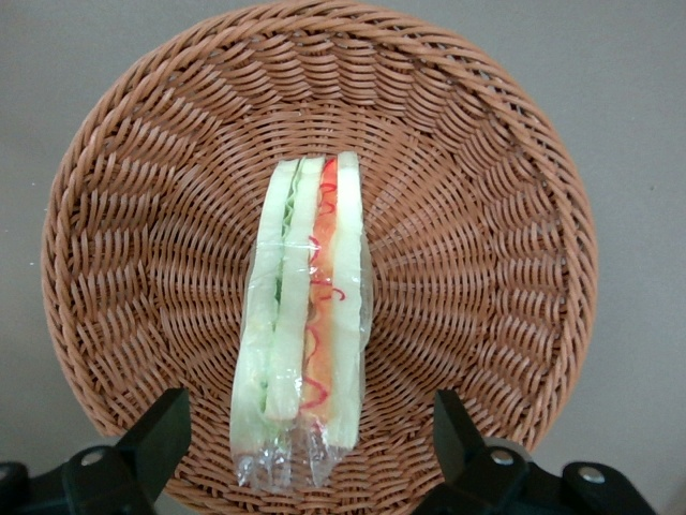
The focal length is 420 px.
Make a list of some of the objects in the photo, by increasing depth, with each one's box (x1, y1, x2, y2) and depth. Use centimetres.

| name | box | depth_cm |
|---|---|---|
| wrapped sandwich | [230, 152, 371, 489] | 15.3 |
| brown wicker basket | [43, 0, 597, 514] | 25.3 |

